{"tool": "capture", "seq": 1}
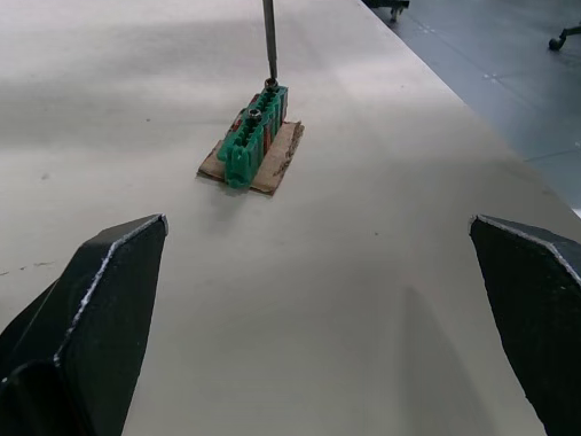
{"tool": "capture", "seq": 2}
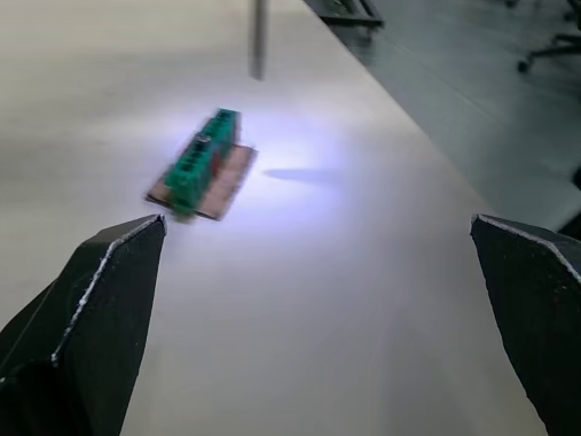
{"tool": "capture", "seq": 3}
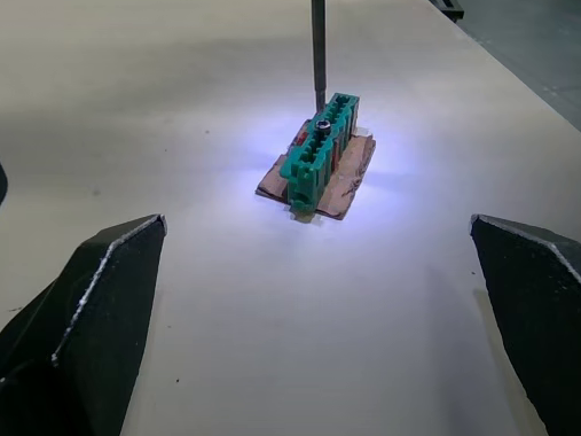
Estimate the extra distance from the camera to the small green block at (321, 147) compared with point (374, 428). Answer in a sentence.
The small green block at (321, 147) is farther by 1.6 inches.
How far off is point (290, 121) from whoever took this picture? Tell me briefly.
Close to 7.0 inches.
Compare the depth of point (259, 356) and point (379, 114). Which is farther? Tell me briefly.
Point (379, 114), by depth.
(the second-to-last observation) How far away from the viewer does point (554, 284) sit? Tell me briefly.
Estimated at 2.9 inches.
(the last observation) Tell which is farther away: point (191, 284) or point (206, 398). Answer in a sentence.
It's point (191, 284).
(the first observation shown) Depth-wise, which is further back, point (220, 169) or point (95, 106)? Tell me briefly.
Probably point (95, 106).
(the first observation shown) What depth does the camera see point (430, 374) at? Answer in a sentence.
Its depth is about 4.5 inches.
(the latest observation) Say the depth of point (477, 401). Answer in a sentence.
I'd estimate 3.9 inches.
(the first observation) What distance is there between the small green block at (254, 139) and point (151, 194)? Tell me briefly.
About 1.6 inches apart.
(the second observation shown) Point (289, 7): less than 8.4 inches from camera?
no
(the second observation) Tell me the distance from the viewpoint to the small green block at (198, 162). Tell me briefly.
Approximately 6.0 inches.
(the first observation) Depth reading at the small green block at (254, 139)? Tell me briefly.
Depth: 5.9 inches.
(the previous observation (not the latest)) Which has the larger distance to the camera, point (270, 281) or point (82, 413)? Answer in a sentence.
The farther one is point (270, 281).
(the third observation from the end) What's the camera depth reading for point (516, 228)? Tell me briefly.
3.5 inches.
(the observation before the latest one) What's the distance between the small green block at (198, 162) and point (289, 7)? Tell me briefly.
Around 8.3 inches, point to point.
